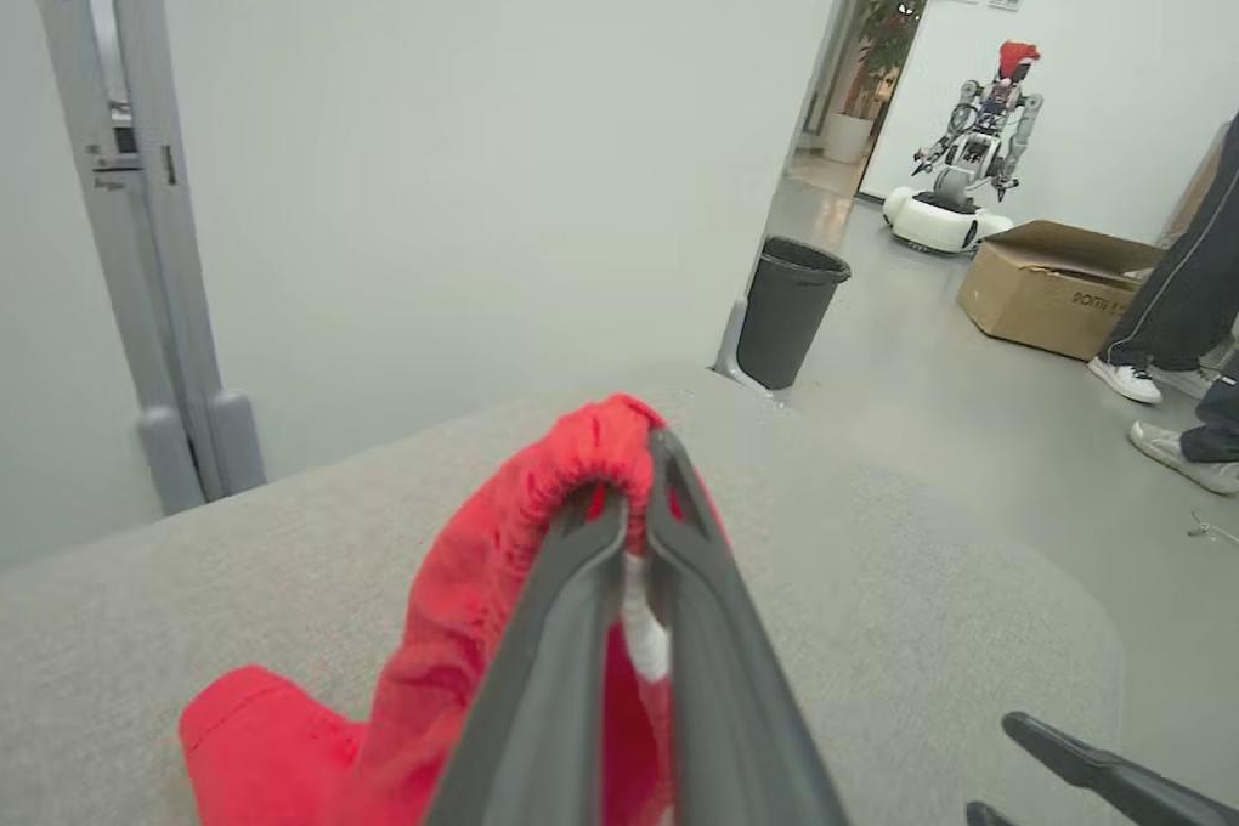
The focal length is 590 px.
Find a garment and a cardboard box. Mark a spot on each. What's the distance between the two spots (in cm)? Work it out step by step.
Garment: at (311, 781), depth: about 20.9 cm
Cardboard box: at (1046, 293), depth: about 200.8 cm
Offset across the image: about 167.4 cm
Depth offset = 200.8 - 20.9 = 179.9 cm
Straight-line distance = sqrt(offset across the image^2 + depth offset^2) = sqrt(167.4^2 + 179.9^2) = 245.7 cm
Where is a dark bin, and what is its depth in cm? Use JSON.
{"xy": [797, 277], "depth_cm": 126.7}
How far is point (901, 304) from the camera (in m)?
2.333
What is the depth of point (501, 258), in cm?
83.0
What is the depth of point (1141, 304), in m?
1.924
